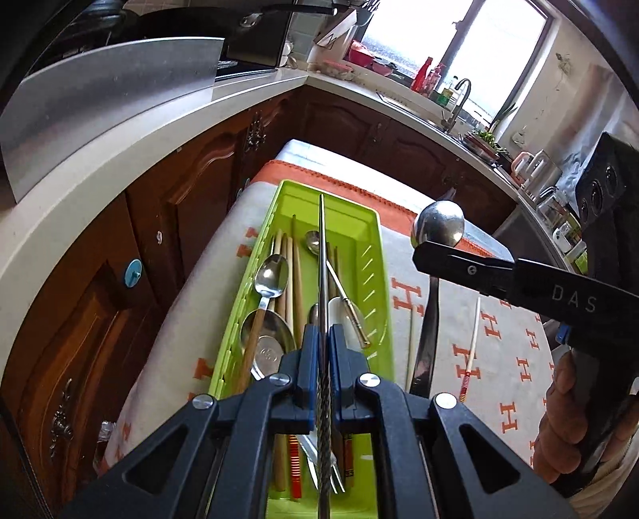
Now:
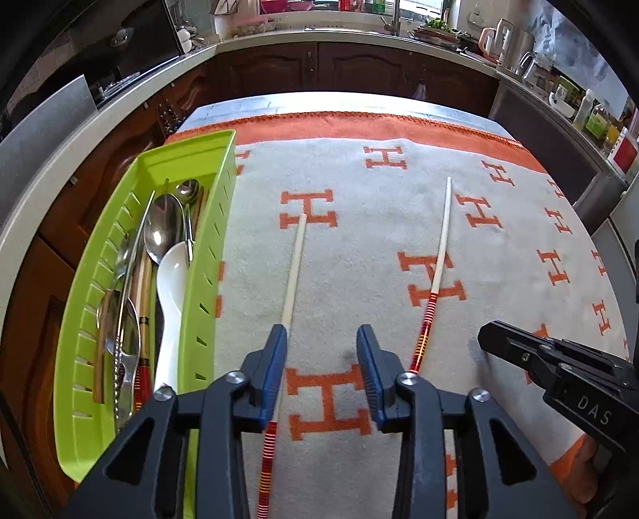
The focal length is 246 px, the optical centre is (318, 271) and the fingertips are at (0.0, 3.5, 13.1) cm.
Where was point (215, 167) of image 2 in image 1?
[349, 232]
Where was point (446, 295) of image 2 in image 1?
[472, 374]
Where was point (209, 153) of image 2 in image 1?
[347, 218]
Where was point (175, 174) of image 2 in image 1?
[306, 217]
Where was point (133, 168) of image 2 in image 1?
[278, 190]
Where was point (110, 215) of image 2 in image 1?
[262, 232]
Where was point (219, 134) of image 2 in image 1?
[364, 209]
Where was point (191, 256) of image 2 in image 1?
[357, 318]
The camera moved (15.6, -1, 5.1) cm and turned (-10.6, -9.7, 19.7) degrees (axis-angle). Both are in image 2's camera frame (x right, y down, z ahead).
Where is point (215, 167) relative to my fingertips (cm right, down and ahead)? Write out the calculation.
Same point in image 1: (349, 232)
Lens distortion: too large to triangulate
Estimated depth ≈ 22.3 cm
Right of the camera ≈ -10.7 cm
Down from the camera ≈ -10.8 cm
From the fingertips = (right, down, depth) - fingertips = (-10.7, -10.8, 22.3) - (0.0, 3.5, 13.1) = (-10.7, -14.3, 9.2) cm
Would closing now pinch that exact spot? no
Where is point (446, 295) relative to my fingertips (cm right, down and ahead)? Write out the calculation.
Same point in image 1: (472, 374)
Lens distortion: too large to triangulate
Estimated depth ≈ 16.0 cm
Right of the camera ≈ 9.3 cm
Down from the camera ≈ 1.7 cm
From the fingertips = (right, down, depth) - fingertips = (9.3, 1.7, 16.0) - (0.0, 3.5, 13.1) = (9.3, -1.8, 2.9) cm
Would closing now pinch that exact spot? no
